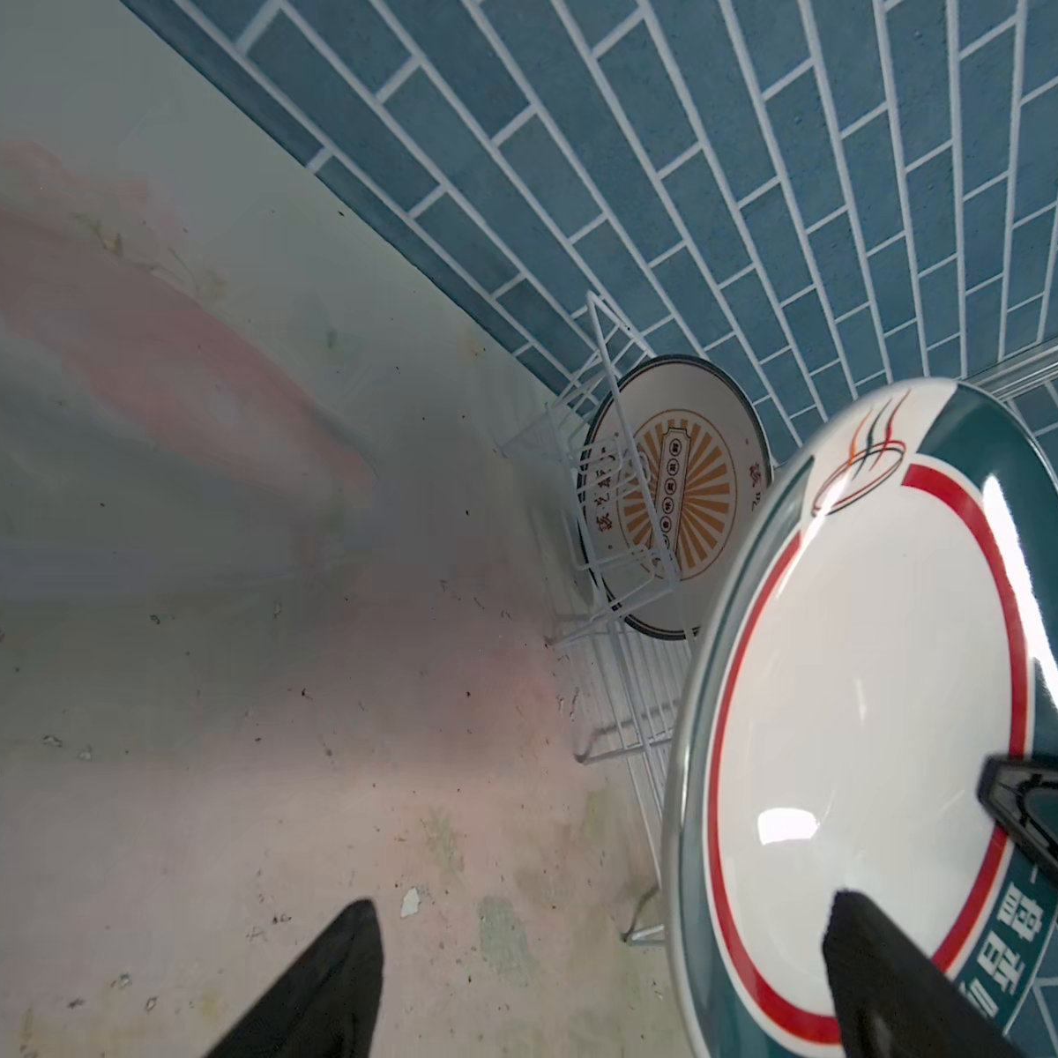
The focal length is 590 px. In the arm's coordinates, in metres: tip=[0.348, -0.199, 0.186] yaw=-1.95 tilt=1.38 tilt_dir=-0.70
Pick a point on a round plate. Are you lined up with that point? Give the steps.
Round plate: pixel (893, 651)
Where the gripper would land if lowered vertically: (78, 1000)
Gap right in the picture: about 0.086 m
Gap up in the picture: about 0.075 m
Picture right, in the arm's axes = (cos(yaw), sin(yaw)) = (cos(-1.95), sin(-1.95)) = (-0.370, -0.929)
Picture up, in the arm's axes = (-sin(yaw), cos(yaw)) = (0.929, -0.370)
Move = gap right * picture right + gap up * picture up = 0.086 * (-0.370, -0.929) + 0.075 * (0.929, -0.370) = (0.038, -0.108) m
Goal = tip + move = (0.348, -0.199) + (0.038, -0.108) = (0.386, -0.307) m
Distance to move = sqrt(0.038^2 + (-0.108)^2) = 0.114 m
Lined up (within 0.02 m)? 0.114 >= 0.02, so no
